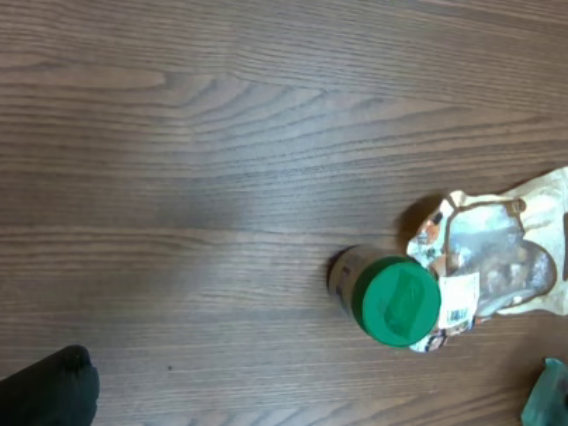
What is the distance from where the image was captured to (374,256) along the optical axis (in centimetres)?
35.7

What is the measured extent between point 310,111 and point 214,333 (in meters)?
0.205

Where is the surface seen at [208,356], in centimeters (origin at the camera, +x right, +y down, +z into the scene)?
(-6.2, 12.1, 39.2)

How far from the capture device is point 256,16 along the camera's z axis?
0.377 meters

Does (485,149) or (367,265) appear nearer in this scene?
(367,265)

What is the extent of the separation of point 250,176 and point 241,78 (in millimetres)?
81

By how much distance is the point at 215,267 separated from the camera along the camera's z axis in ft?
1.270

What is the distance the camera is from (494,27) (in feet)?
1.383

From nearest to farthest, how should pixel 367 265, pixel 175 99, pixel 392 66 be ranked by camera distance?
pixel 367 265 < pixel 175 99 < pixel 392 66

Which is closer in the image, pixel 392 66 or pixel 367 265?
pixel 367 265

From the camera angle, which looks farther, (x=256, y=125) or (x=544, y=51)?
(x=544, y=51)

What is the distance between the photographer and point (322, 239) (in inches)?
15.89

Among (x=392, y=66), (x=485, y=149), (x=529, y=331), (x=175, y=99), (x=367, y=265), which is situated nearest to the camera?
(x=367, y=265)

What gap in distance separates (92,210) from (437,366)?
1.127 feet

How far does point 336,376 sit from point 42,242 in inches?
10.56

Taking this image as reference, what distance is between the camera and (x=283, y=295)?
15.78 inches

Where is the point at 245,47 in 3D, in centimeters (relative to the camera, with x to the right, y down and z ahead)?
(-3.1, -13.6, 37.8)

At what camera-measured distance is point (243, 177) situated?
0.386 meters

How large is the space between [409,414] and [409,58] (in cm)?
34.0

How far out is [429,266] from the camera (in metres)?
0.397

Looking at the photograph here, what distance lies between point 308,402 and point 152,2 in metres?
0.361

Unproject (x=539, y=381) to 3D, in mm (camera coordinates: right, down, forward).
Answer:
(272, 180, 460)

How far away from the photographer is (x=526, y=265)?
41.9cm
